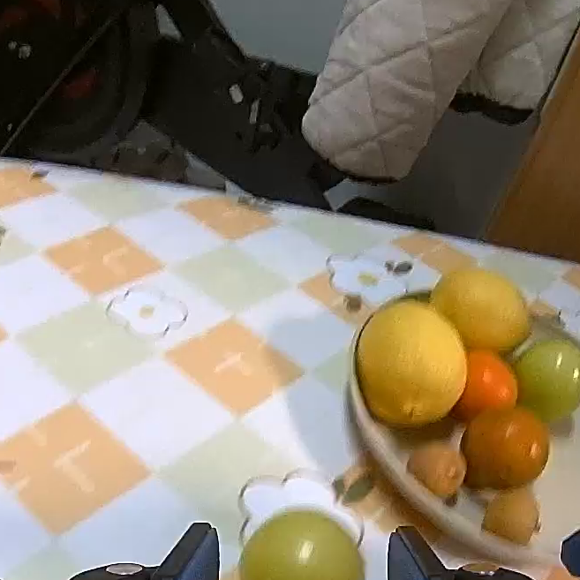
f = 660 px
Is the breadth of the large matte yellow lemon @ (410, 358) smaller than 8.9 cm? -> Yes.
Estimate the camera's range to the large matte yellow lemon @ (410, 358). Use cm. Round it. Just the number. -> 31
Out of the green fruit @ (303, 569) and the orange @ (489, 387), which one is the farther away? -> orange
